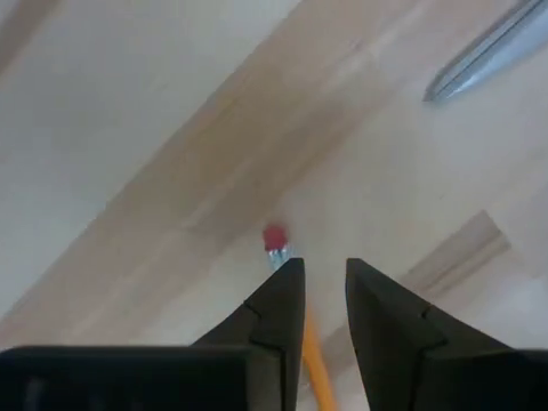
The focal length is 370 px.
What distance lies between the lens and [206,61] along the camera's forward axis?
0.10 metres

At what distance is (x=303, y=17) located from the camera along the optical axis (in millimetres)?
93

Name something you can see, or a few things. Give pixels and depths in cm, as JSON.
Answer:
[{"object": "pencil shaft", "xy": [317, 360], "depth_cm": 14.0}]

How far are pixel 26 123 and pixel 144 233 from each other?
4.1cm

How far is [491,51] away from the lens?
102mm

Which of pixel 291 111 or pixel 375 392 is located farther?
pixel 291 111

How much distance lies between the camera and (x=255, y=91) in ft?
0.33

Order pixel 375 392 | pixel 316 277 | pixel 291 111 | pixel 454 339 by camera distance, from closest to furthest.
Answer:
pixel 454 339
pixel 375 392
pixel 291 111
pixel 316 277

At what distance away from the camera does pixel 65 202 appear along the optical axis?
106mm

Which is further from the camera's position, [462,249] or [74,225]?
[462,249]

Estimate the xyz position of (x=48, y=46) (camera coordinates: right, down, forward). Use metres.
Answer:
(-0.054, -0.038, 0.090)

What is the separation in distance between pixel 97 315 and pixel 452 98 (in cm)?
13.1

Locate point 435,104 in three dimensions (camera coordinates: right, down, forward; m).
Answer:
(0.048, -0.030, 0.106)

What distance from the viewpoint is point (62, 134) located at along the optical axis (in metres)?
0.10

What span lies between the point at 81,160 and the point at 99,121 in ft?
0.04

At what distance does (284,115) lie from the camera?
10.3 cm

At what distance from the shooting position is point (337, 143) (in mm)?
108

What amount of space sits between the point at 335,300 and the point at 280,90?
7.6cm
